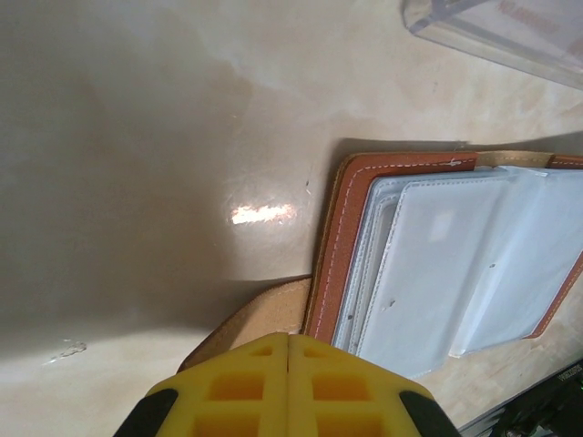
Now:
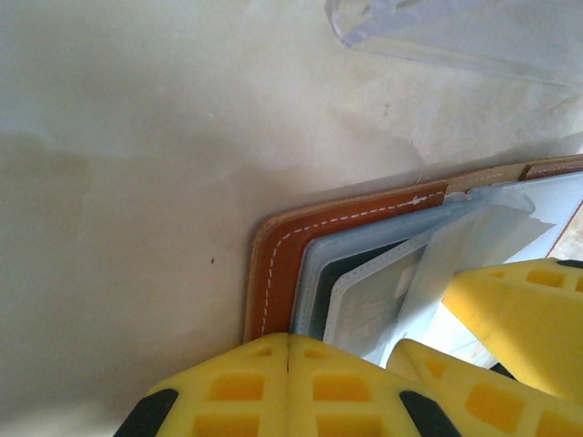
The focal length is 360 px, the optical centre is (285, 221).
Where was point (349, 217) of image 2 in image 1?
[403, 165]
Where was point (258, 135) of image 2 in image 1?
[350, 89]
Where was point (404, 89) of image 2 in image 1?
[448, 73]
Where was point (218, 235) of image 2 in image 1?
[314, 162]
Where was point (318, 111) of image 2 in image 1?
[389, 79]
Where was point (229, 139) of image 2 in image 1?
[332, 89]
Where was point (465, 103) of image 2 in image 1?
[493, 91]
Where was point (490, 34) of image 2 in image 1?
[512, 38]
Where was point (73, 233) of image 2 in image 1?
[233, 137]
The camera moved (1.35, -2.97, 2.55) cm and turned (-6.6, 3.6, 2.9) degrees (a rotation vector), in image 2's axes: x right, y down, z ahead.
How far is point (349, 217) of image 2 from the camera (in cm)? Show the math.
Match in image 1: (403, 165)
Lens distortion: small
Corrected for the turn = (403, 165) rotated by (6.6, -3.6, -2.9) degrees = (377, 118)
Disparity in y = 118 - 217 = -99 px
Pixels from centre = 118 - 221 = -103 px
Depth = (focal length * move down - pixels from centre * move ahead) / disparity = (360 * (-2.97) - (-103) * 2.55) / (-99) = (-1069.2 - (-262.65)) / (-99) = -806.55 / (-99) = 8.1 cm
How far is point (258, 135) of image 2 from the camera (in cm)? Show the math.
Match in image 1: (350, 89)
Lens distortion: small
Corrected for the turn = (350, 89) rotated by (6.6, -3.6, -2.9) degrees = (321, 38)
Disparity in y = 38 - 135 = -97 px
Pixels from centre = 38 - 221 = -183 px
Depth = (focal length * move down - pixels from centre * move ahead) / disparity = (360 * (-2.97) - (-183) * 2.55) / (-97) = (-1069.2 - (-466.65)) / (-97) = -602.55 / (-97) = 6.2 cm
